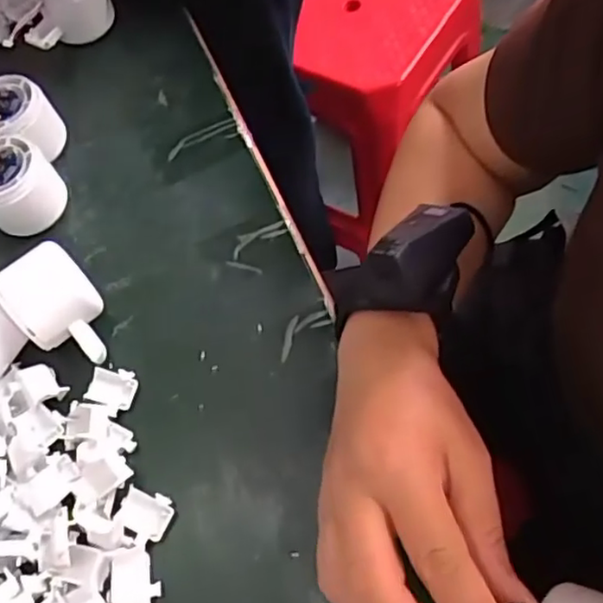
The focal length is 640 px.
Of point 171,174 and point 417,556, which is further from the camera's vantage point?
point 171,174

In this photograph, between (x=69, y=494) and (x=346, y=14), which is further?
(x=346, y=14)

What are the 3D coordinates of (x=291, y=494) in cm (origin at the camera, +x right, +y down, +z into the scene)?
(-0.6, 11.0, 36.6)

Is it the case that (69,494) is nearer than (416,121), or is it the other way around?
(69,494)

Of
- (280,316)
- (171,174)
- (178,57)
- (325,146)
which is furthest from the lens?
(325,146)

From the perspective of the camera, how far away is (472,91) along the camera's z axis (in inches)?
15.18

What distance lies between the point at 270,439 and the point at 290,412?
0.066 feet

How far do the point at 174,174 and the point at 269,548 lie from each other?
27.8 centimetres

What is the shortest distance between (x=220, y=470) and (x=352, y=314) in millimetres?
124

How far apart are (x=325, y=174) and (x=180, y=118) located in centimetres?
80.0

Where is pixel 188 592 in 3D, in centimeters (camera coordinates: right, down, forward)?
(-6.2, 16.0, 35.0)

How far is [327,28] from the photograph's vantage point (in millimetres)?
965

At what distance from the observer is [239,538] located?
35.9cm

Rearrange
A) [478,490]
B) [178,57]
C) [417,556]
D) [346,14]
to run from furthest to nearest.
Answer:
1. [346,14]
2. [178,57]
3. [478,490]
4. [417,556]

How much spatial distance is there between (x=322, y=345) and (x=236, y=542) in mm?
126

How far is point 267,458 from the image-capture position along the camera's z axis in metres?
0.378

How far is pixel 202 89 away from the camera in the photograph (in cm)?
51.9

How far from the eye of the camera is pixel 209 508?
0.368 m

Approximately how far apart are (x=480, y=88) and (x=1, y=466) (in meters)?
0.362

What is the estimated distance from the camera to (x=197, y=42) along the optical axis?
556 mm

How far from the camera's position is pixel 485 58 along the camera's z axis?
40.4 cm

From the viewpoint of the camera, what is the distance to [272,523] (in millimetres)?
361

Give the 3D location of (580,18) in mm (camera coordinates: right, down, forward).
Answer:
(117, -119, 271)
